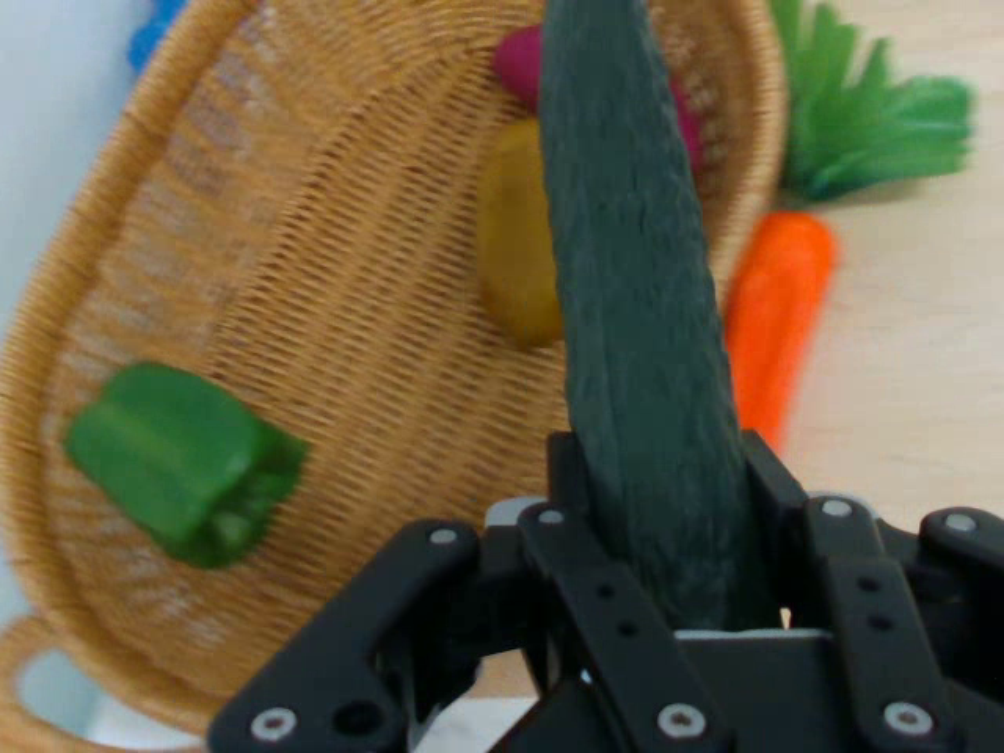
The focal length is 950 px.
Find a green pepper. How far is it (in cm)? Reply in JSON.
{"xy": [179, 458], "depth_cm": 35.7}
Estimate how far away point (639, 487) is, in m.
0.161
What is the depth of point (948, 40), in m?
0.411
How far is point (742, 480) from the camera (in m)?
0.165
